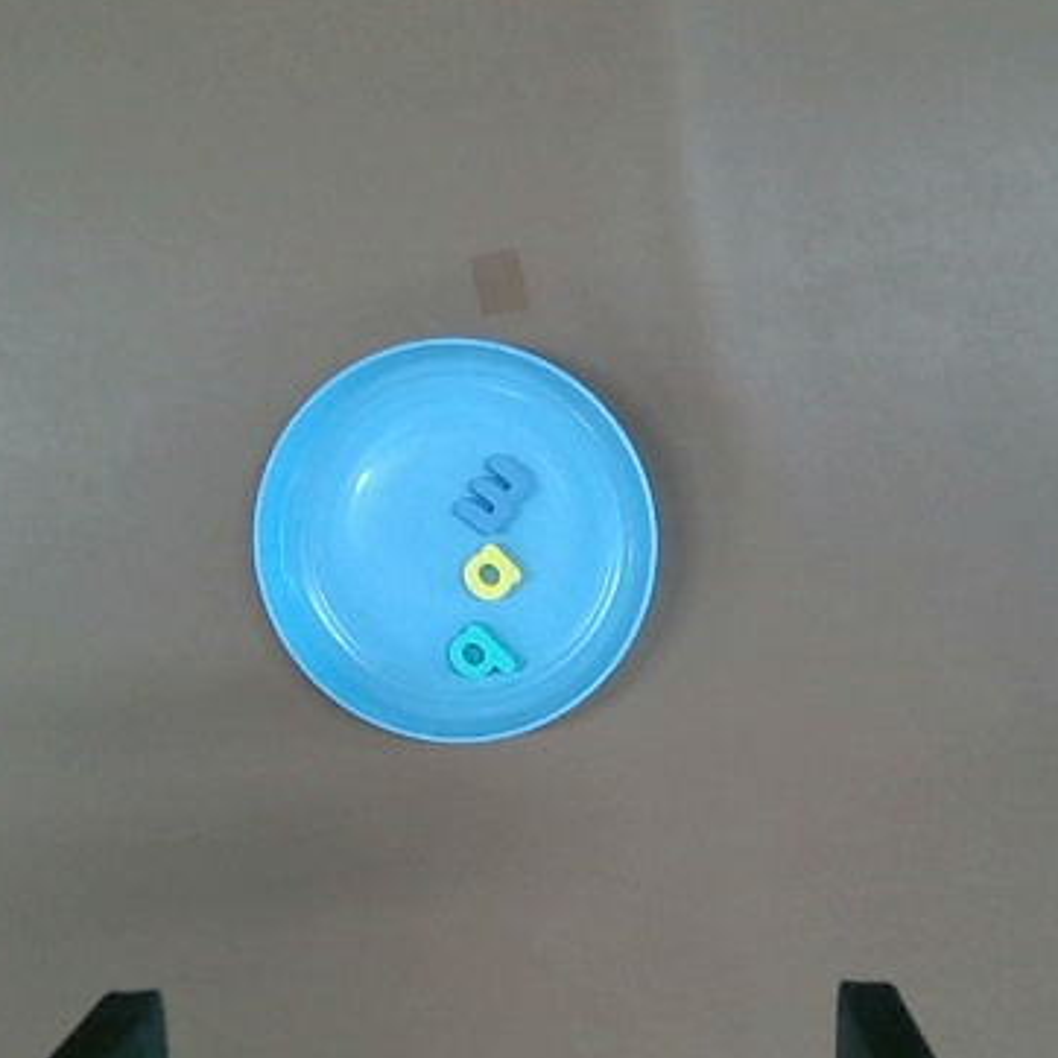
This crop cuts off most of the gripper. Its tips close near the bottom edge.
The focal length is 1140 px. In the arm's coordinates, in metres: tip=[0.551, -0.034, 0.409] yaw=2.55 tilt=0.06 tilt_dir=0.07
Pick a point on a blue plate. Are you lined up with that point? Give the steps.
Blue plate: at (457, 539)
Spot straight below the gripper: (597, 601)
Offset right in the picture ≈ -0.071 m
Offset up in the picture ≈ 0.033 m
Picture right, in the arm's axes = (cos(yaw), sin(yaw)) = (cos(2.55), sin(2.55)) = (-0.830, 0.558)
Picture up, in the arm's axes = (-sin(yaw), cos(yaw)) = (-0.558, -0.830)
Move = offset right × picture right + offset up × picture up = -0.071 × (-0.830, 0.558) + 0.033 × (-0.558, -0.830) = (0.041, -0.067) m
New position = tip + move = (0.551, -0.034) + (0.041, -0.067) = (0.592, -0.101) m
Length of the move = √(0.041² + (-0.067)²) = 0.079 m
Lined up (within 0.02 m)? 0.079 ≥ 0.02, so no
